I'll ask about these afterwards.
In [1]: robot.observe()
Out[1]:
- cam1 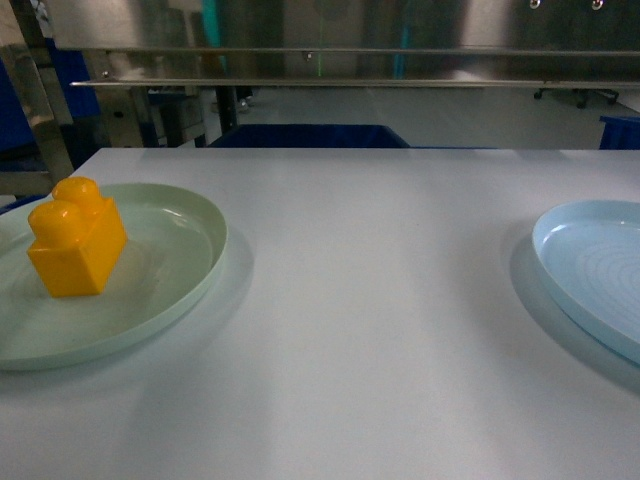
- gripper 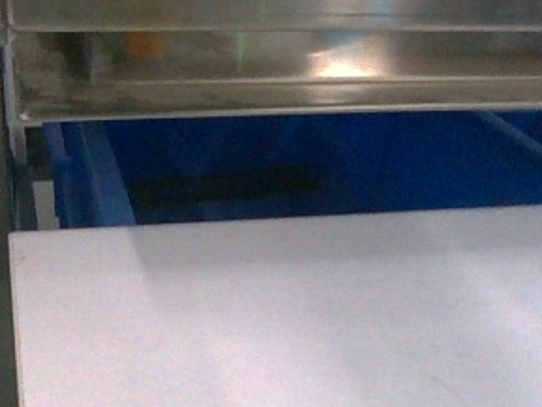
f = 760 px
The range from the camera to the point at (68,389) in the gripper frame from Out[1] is 264mm.
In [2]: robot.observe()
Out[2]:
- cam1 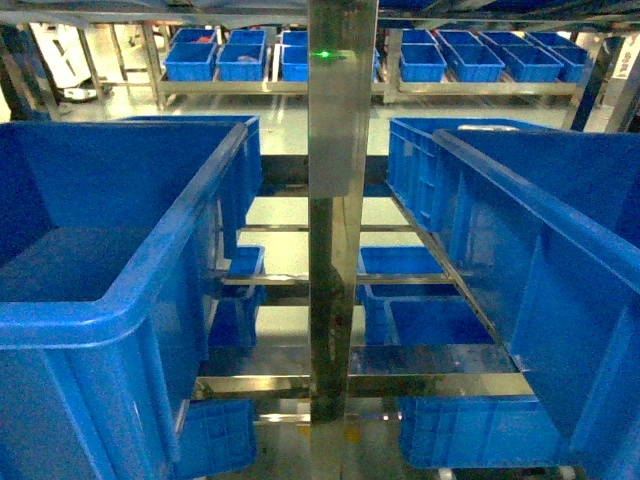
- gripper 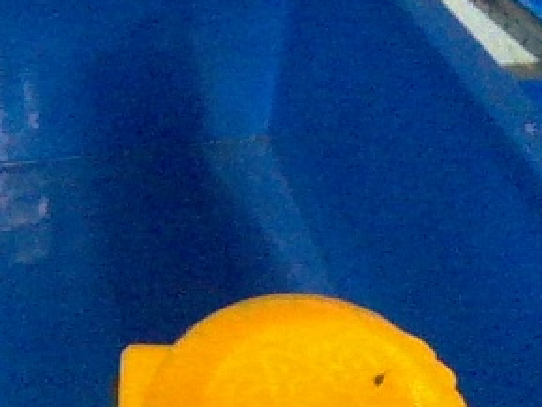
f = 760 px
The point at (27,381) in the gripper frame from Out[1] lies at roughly 264mm from the camera.
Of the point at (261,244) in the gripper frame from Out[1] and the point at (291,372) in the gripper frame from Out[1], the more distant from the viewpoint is the point at (261,244) in the gripper frame from Out[1].
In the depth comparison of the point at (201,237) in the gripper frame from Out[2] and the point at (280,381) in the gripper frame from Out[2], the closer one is the point at (280,381) in the gripper frame from Out[2].
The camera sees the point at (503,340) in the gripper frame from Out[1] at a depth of 331mm.
